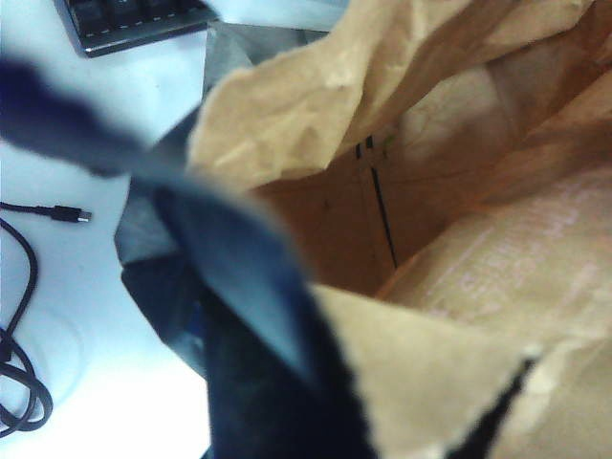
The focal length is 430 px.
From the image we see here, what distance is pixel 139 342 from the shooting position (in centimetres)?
30.5

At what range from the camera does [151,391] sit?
0.992ft

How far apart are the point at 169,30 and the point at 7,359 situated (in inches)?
9.88

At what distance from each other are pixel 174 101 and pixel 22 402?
231 mm

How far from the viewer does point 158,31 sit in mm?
318

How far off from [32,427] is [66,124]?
0.20 meters

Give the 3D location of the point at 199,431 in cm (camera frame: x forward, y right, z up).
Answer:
(30.5, -8.0, -14.1)

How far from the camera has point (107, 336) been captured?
0.988ft

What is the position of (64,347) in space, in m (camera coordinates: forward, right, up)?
(0.295, -0.168, -0.079)

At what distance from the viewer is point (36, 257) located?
29.7 cm

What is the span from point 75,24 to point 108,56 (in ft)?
0.09

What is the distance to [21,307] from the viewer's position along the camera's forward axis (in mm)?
290

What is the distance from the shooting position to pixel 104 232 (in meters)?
0.31

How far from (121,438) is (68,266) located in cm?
12.3

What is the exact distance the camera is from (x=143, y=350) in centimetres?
30.5

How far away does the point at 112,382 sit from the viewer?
0.30m

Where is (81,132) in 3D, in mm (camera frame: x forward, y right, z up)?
(311, -166, 70)

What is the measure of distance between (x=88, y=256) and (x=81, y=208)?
34mm
